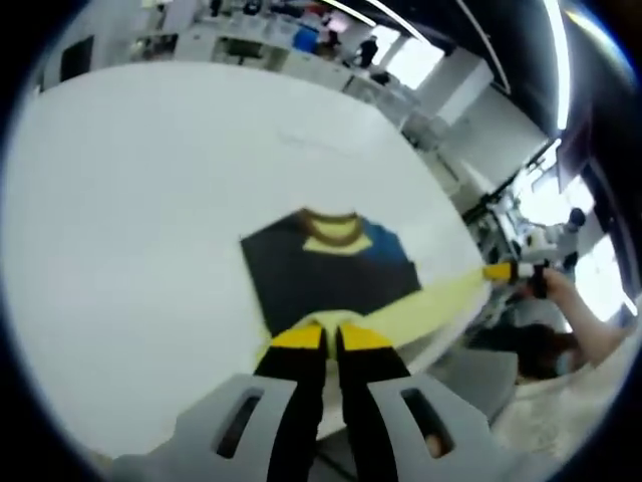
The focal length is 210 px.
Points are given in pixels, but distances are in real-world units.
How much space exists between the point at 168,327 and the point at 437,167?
15.843 ft

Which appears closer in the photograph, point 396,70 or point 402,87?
point 402,87

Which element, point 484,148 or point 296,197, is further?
point 484,148

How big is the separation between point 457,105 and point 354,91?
92.82 inches

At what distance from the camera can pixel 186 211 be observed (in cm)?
26.6

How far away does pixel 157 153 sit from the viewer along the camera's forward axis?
283 mm

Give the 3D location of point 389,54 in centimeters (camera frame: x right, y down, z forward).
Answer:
(187.7, -556.2, 466.7)

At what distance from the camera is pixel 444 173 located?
4.061 meters

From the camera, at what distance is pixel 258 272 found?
0.882ft

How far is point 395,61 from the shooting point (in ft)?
15.295

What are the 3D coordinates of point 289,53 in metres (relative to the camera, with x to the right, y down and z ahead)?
(-0.405, -1.837, 1.567)

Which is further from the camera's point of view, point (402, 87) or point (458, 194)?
point (402, 87)

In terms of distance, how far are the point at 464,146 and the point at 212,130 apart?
17.332 feet

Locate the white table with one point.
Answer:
[130, 201]

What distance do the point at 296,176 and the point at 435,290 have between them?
1.103 feet

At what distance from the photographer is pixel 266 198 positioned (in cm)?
35.6

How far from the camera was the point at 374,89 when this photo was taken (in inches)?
89.04

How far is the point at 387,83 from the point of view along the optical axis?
2420mm
